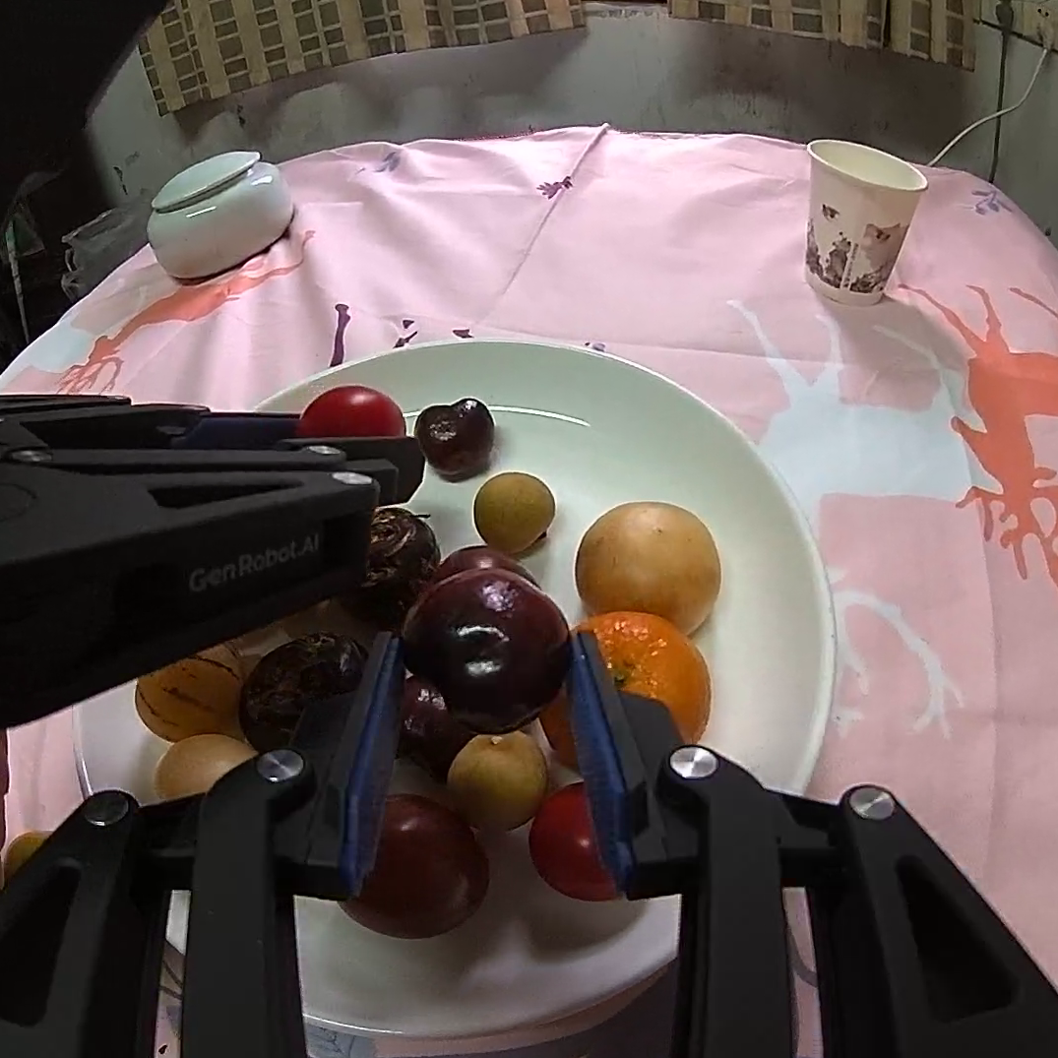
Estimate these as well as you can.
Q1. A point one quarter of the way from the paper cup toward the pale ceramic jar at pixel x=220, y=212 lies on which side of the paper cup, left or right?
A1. left

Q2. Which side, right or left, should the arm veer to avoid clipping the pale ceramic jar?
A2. right

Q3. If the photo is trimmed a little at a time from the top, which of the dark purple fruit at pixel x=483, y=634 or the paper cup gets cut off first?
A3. the paper cup

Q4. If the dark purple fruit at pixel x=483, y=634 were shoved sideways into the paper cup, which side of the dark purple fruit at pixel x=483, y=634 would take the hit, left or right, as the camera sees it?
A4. right

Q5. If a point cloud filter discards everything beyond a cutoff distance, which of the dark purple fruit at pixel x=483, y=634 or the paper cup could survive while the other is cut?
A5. the dark purple fruit

